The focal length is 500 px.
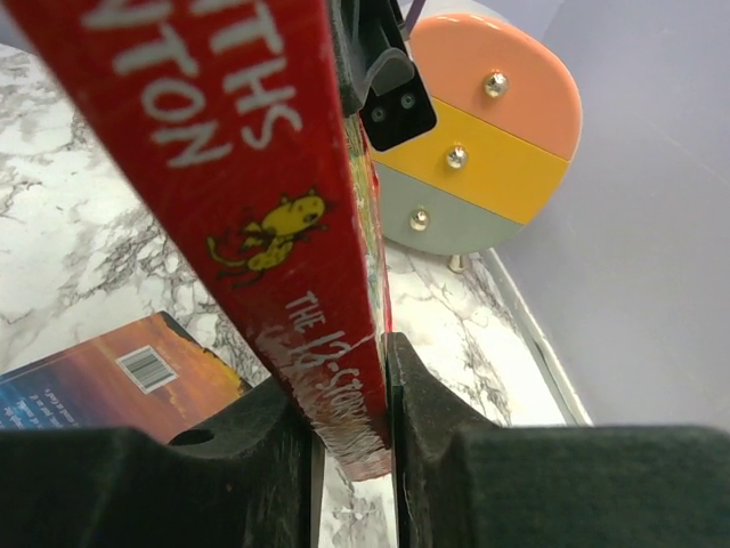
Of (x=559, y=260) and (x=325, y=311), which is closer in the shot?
(x=325, y=311)

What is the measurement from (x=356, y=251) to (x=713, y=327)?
442mm

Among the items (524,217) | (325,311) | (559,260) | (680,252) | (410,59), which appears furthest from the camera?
(559,260)

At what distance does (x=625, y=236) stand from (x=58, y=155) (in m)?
0.552

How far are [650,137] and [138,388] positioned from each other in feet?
1.667

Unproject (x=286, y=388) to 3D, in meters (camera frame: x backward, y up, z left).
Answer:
(-0.082, -0.019, 0.013)

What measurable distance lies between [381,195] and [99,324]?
290 mm

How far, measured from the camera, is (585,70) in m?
0.594

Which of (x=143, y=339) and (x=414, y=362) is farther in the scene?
(x=143, y=339)

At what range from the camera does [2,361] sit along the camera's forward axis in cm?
29.7

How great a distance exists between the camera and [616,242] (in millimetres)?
504

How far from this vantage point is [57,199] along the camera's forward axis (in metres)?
0.416

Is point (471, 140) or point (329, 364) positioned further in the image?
point (471, 140)

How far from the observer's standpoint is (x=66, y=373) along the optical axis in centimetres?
28.0

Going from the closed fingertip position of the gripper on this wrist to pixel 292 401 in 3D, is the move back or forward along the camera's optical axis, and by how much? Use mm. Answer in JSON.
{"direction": "back", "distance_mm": 65}

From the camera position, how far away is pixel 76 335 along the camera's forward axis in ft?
1.080

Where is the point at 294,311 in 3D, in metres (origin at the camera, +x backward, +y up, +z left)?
(-0.066, -0.005, 0.009)

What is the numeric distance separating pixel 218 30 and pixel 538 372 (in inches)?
20.41

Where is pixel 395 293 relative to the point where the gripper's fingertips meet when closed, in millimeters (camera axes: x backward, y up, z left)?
(-358, -1, -33)

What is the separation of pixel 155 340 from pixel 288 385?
0.268m

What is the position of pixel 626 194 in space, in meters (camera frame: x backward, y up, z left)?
(-0.503, 0.082, -0.272)

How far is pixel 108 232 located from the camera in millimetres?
411

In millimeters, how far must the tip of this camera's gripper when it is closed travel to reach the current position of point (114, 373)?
205

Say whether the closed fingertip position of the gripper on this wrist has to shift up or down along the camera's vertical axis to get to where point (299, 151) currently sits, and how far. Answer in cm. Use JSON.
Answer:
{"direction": "up", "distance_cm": 3.1}

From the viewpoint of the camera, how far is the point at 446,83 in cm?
44.9

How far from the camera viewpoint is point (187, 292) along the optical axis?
1.301ft

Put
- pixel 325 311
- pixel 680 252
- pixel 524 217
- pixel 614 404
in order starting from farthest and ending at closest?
pixel 524 217 → pixel 614 404 → pixel 680 252 → pixel 325 311
